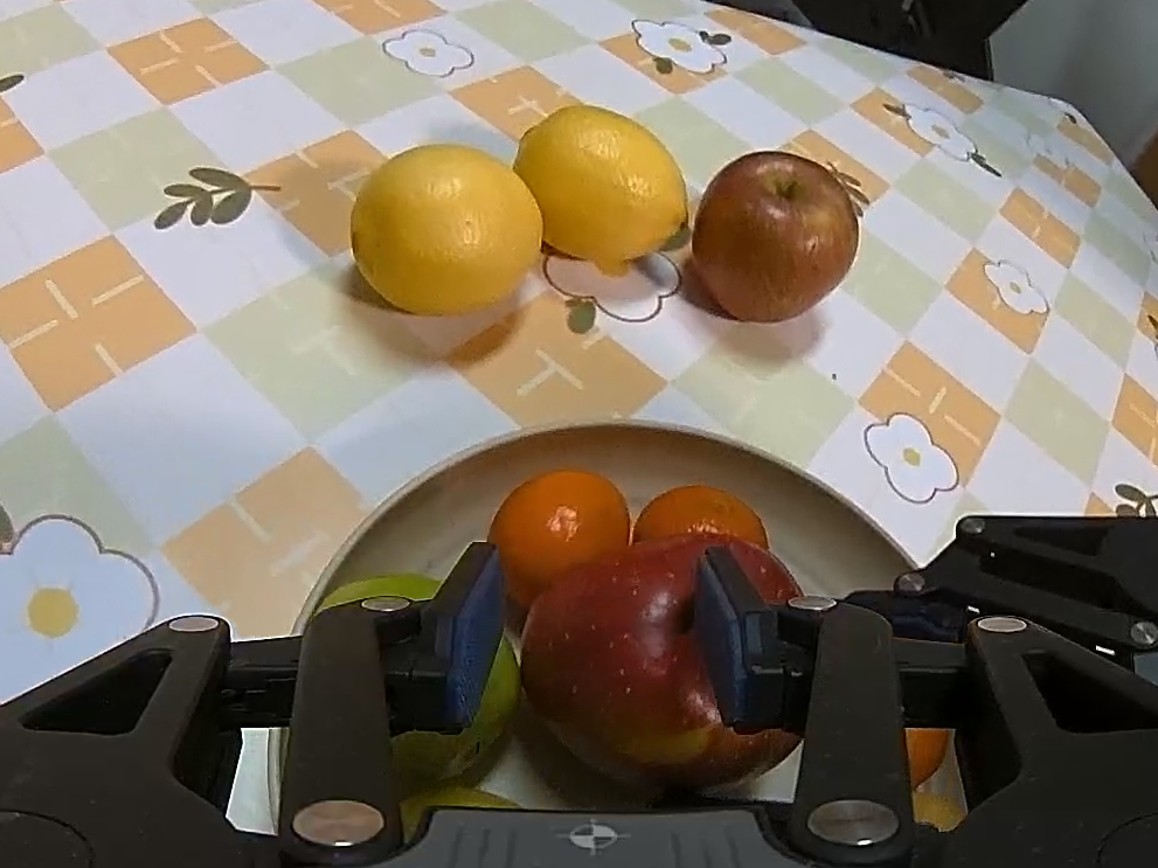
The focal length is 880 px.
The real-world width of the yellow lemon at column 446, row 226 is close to 0.062 m.
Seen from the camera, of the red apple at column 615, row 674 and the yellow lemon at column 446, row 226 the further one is the yellow lemon.
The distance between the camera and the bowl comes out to 0.257 m.
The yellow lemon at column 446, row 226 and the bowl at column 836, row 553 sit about 0.154 m from each other.
